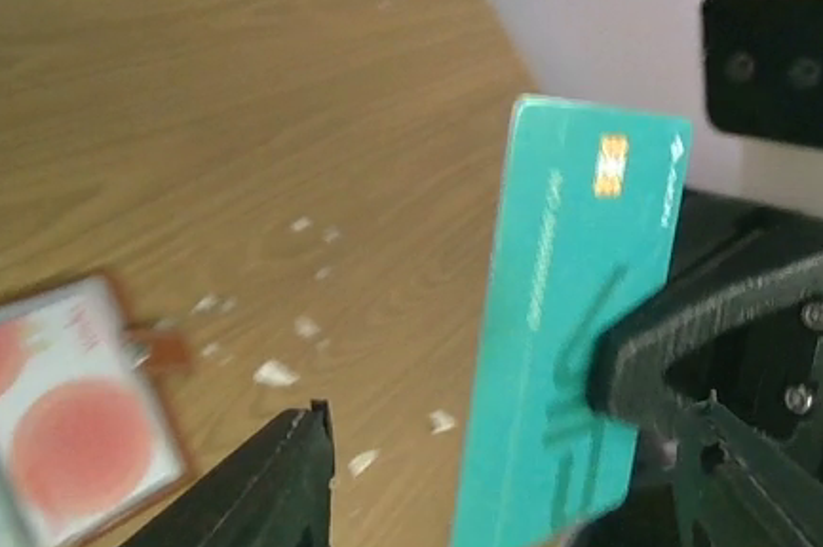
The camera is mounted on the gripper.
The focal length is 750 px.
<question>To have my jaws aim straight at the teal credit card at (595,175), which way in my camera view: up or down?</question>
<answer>Up</answer>
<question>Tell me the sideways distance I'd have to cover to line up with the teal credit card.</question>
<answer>Right by 0.017 m</answer>
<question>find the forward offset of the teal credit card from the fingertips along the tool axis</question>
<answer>About 0.052 m</answer>
